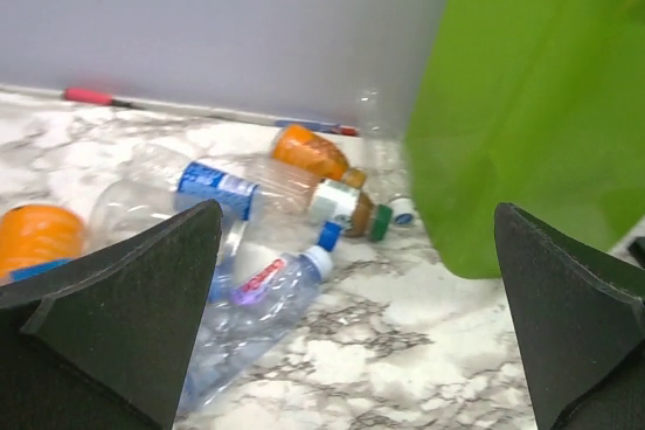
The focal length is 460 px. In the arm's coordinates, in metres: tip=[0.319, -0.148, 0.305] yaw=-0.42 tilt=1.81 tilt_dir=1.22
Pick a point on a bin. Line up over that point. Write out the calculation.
Bin: at (585, 74)
Where the gripper would land: below the picture
Offset right in the picture ≈ 0.178 m
Offset up in the picture ≈ 0.217 m
Picture right, in the arm's axes = (cos(yaw), sin(yaw)) = (cos(-0.42), sin(-0.42)) = (0.913, -0.408)
Picture up, in the arm's axes = (-sin(yaw), cos(yaw)) = (0.408, 0.913)
Move = offset right × picture right + offset up × picture up = 0.178 × (0.913, -0.408) + 0.217 × (0.408, 0.913) = (0.251, 0.125) m
New position = tip + move = (0.319, -0.148) + (0.251, 0.125) = (0.570, -0.023) m
Distance to move = √(0.251² + 0.125²) = 0.280 m
Lined up before the move (within 0.02 m)? 0.280 ≥ 0.02, so no
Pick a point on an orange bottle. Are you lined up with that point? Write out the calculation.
Orange bottle: at (297, 146)
Where the gripper would land: below the picture
Offset right in the picture ≈ -0.029 m
Offset up in the picture ≈ 0.335 m
Picture right, in the arm's axes = (cos(yaw), sin(yaw)) = (cos(-0.42), sin(-0.42)) = (0.913, -0.408)
Picture up, in the arm's axes = (-sin(yaw), cos(yaw)) = (0.408, 0.913)
Move = offset right × picture right + offset up × picture up = -0.029 × (0.913, -0.408) + 0.335 × (0.408, 0.913) = (0.110, 0.318) m
New position = tip + move = (0.319, -0.148) + (0.110, 0.318) = (0.429, 0.170) m
Distance to move = √(0.110² + 0.318²) = 0.336 m
Lined up (within 0.02 m)? 0.336 ≥ 0.02, so no
